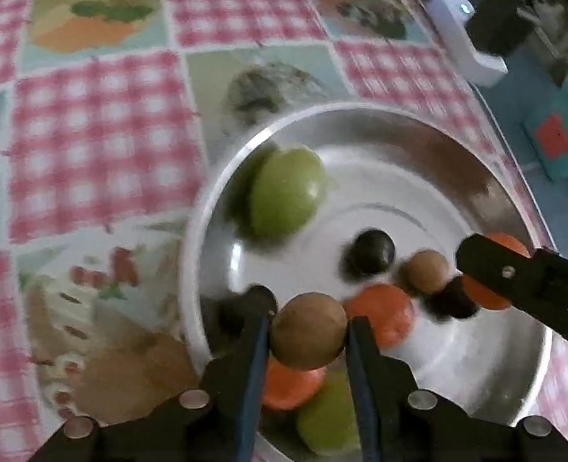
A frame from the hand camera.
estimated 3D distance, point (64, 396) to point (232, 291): 4.2 inches
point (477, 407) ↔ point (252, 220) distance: 7.1 inches
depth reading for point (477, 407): 8.0 inches
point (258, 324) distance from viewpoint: 4.4 inches
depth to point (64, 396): 6.3 inches
